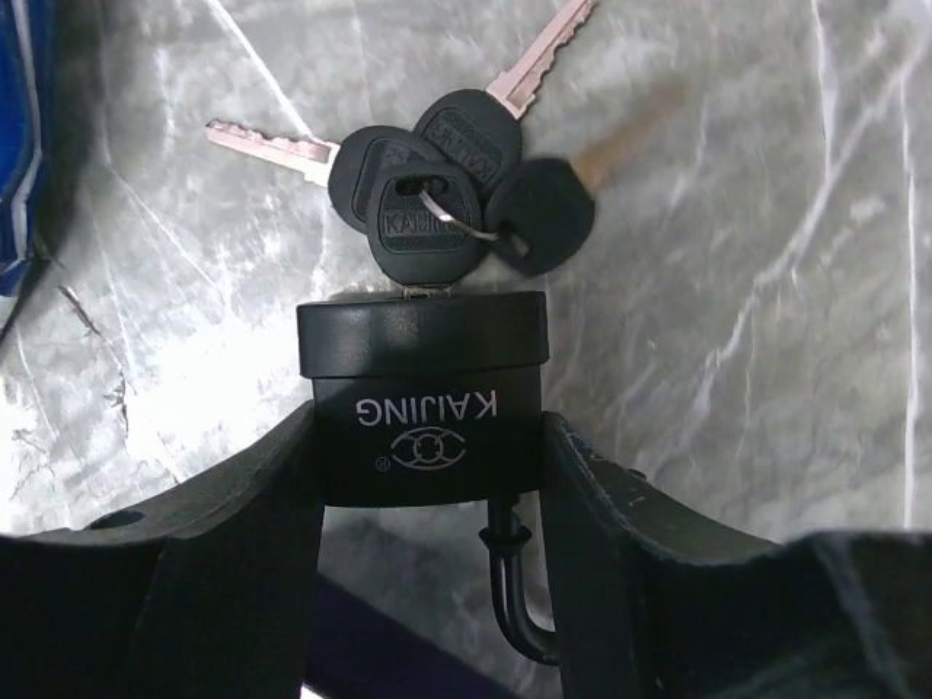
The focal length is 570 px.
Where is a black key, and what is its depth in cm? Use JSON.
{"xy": [423, 251], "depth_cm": 13.3}
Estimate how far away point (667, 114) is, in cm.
14.5
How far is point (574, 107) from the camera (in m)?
0.144
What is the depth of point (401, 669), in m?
0.166
